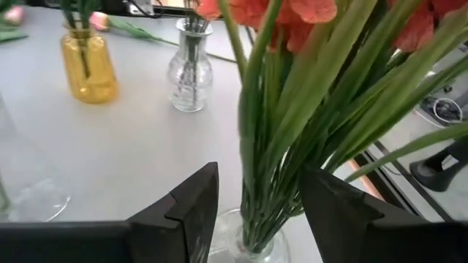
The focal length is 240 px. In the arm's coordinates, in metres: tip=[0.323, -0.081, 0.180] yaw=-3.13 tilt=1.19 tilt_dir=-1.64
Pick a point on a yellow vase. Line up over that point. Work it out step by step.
Yellow vase: at (93, 83)
Where the gripper would land: (252, 190)
Error right in the picture ≈ -0.196 m
Error up in the picture ≈ 0.228 m
Picture right, in the arm's axes = (cos(yaw), sin(yaw)) = (cos(-3.13), sin(-3.13)) = (-1.000, -0.012)
Picture up, in the arm's axes = (-sin(yaw), cos(yaw)) = (0.012, -1.000)
Move = error right × picture right + error up × picture up = -0.196 × (-1.000, -0.012) + 0.228 × (0.012, -1.000) = (0.199, -0.226) m
Target = tip + move = (0.323, -0.081) + (0.199, -0.226) = (0.522, -0.307) m
Length of the move = √(0.199² + (-0.226)²) = 0.301 m
Lined up already (within 0.02 m)? 0.301 ≥ 0.02, so no
